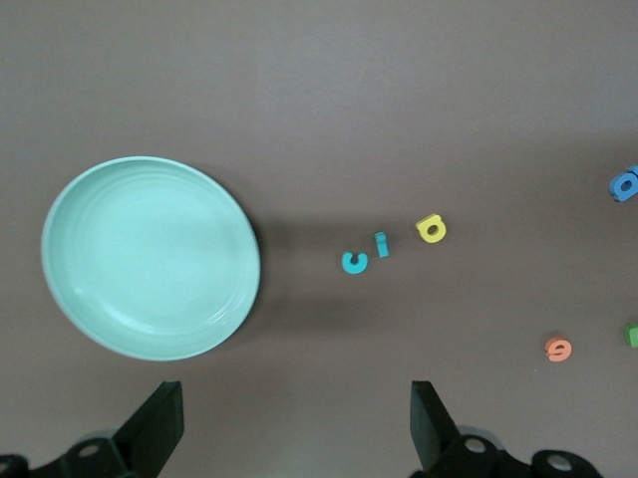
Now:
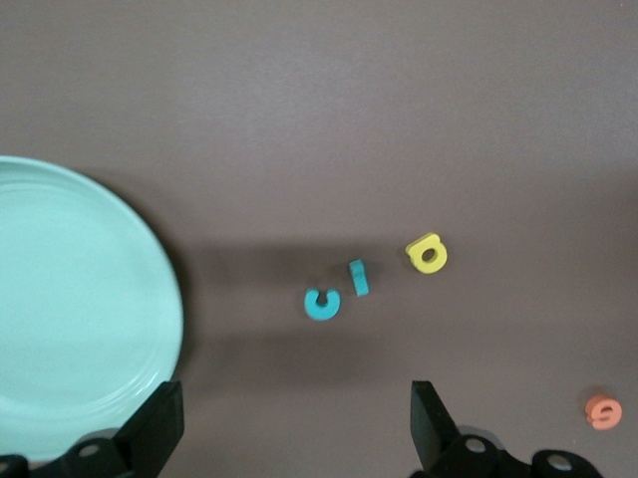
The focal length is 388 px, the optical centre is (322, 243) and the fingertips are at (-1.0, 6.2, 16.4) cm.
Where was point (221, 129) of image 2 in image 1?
[287, 131]
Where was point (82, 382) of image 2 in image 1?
[184, 312]
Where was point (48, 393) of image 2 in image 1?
[160, 319]
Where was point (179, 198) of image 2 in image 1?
[258, 183]
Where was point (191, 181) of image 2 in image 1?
[266, 171]
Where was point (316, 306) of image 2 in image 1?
[350, 263]
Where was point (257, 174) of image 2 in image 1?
[311, 164]
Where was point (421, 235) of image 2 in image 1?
[427, 215]
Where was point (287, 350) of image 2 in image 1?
[328, 295]
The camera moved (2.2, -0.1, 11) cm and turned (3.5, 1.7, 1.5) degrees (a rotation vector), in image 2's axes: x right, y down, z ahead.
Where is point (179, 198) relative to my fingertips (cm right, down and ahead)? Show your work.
In image 1: (258, 183)
Lens distortion: small
Without the rotation = (258, 183) rotated by (-3.5, -1.7, -1.5) degrees = (245, 209)
Parallax in x = 245 − 179 = 66 px
Pixels from centre = 245 − 322 = -77 px
Depth = (focal length × move right − pixels from centre × move ahead) ÷ parallax = (388 × 2.2 − (-77) × 11) ÷ 66 = (853.6 − (-847)) ÷ 66 = 1700.6 ÷ 66 = 25.8 cm
Right of the camera = (x − centre x) × depth ÷ focal length = (179 − 322) × 25.8 ÷ 388 = -9.5 cm
Down from the camera = (y − centre y) × depth ÷ focal length = (198 − 243) × 25.8 ÷ 388 = -3.0 cm
From the fingertips = (right, down, depth) − fingertips = (-9.5, -3.0, 25.8) − (-1.0, 6.2, 16.4) = (-8.5, -9.2, 9.4) cm
Is that point where the fingertips would close? no
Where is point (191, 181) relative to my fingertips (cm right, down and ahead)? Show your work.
In image 1: (266, 171)
Lens distortion: small
Without the rotation = (266, 171) rotated by (-3.5, -1.7, -1.5) degrees = (253, 197)
Parallax in x = 253 − 191 = 62 px
Pixels from centre = 253 − 322 = -69 px
Depth = (focal length × move right − pixels from centre × move ahead) ÷ parallax = (388 × 2.2 − (-69) × 11) ÷ 62 = (853.6 − (-759)) ÷ 62 = 1612.6 ÷ 62 = 26.0 cm
Right of the camera = (x − centre x) × depth ÷ focal length = (191 − 322) × 26.0 ÷ 388 = -8.8 cm
Down from the camera = (y − centre y) × depth ÷ focal length = (181 − 243) × 26.0 ÷ 388 = -4.2 cm
From the fingertips = (right, down, depth) − fingertips = (-8.8, -4.2, 26.0) − (-1.0, 6.2, 16.4) = (-7.8, -10.4, 9.6) cm
Is that point where the fingertips would close? no
